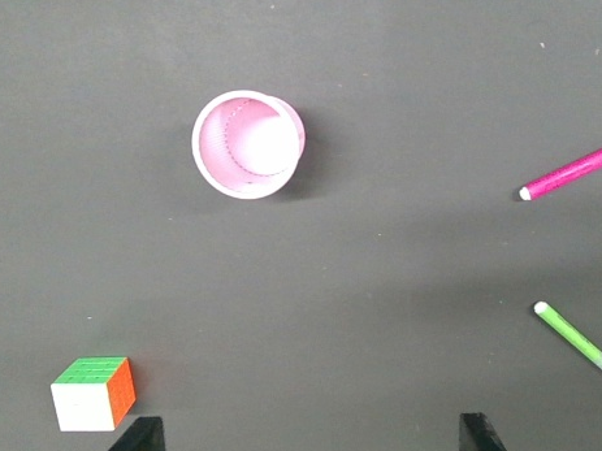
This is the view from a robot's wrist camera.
Operator: Order the point at 548,38 and the point at 385,325 by distance to the camera: which is closest?
Robot: The point at 548,38 is nearer.
Operator: How far apart are the point at 548,38 and the point at 268,66 in real space, point to point?
Robot: About 27.4 cm, straight-line.
Operator: i need the depth for the point at 369,108
Robot: Roughly 51.1 cm.
Operator: Can you tell how far the point at 533,33 is from the camera?
Robot: Approximately 47.9 cm.
Operator: For this image, determine the depth of the point at 315,57.
Robot: 50.5 cm, roughly.
Operator: Find the distance between the point at 95,77 and the camera.
Robot: Approximately 53.0 cm.
Operator: Is the point at 268,66 less than 100 cm away from where the picture was taken?
Robot: Yes
